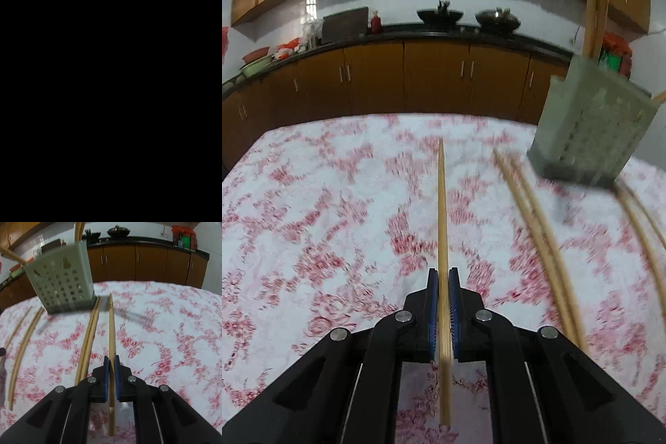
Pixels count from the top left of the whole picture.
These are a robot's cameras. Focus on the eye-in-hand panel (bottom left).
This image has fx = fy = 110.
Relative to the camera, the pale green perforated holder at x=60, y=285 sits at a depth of 177 mm.
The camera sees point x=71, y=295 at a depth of 198 mm.
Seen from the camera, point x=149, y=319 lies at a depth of 190 mm.
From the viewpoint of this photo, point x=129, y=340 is 162 mm away.
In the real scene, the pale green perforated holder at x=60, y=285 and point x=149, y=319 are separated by 186 mm, point to point.
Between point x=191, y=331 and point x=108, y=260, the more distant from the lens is point x=108, y=260.
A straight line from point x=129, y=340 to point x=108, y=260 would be 1284 mm long.
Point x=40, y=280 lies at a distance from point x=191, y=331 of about 319 mm.
